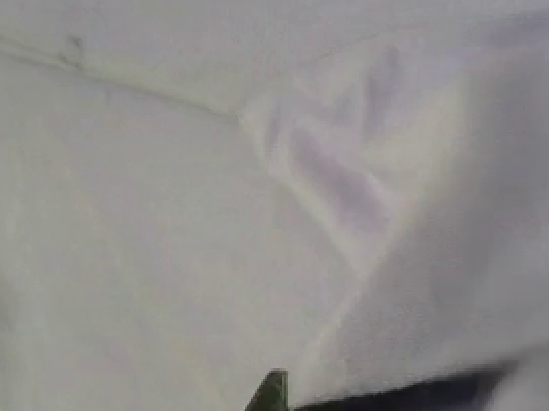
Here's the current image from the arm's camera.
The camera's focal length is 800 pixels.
Q1. Looking at this photo, what's the depth of the spot at pixel column 242, row 349?
1) 191 mm
2) 321 mm
3) 113 mm
A1. 2)

Q2. Looking at this photo, what's the depth of the spot at pixel column 197, row 73?
1) 305 mm
2) 522 mm
A2. 1)

Q3. Looking at this photo, what's the depth of the spot at pixel column 217, row 92?
1) 70 mm
2) 34 mm
3) 300 mm
4) 145 mm
A3. 3)

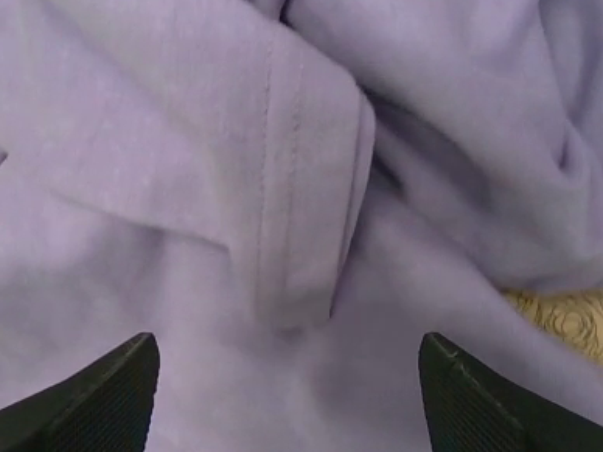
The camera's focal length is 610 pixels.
Q4. Looking at this photo, what's the depth of the spot at pixel column 300, row 207?
1) 284 mm
2) 135 mm
3) 64 mm
A4. 2)

Q5. Looking at this photo, what's the depth of the spot at pixel column 496, row 415?
1) 93 mm
2) 171 mm
3) 316 mm
A5. 1)

Q6. Looking at this photo, what's the depth of the spot at pixel column 456, row 10?
1) 285 mm
2) 612 mm
3) 133 mm
A6. 3)

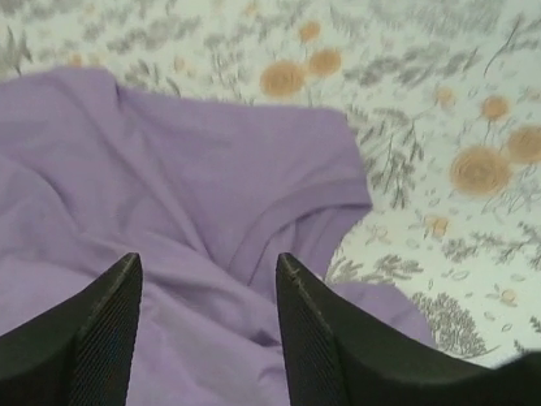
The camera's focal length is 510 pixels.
Q7. Looking at this photo, what's the depth of the spot at pixel column 72, row 212?
1) 147 mm
2) 464 mm
3) 216 mm
4) 317 mm
A7. 2)

Q8. Looking at this photo, what's the depth of the spot at pixel column 260, row 99?
1) 275 mm
2) 462 mm
A8. 2)

Q9. Looking at this photo, what's the depth of the spot at pixel column 536, row 387?
1) 18 mm
2) 38 mm
A9. 2)

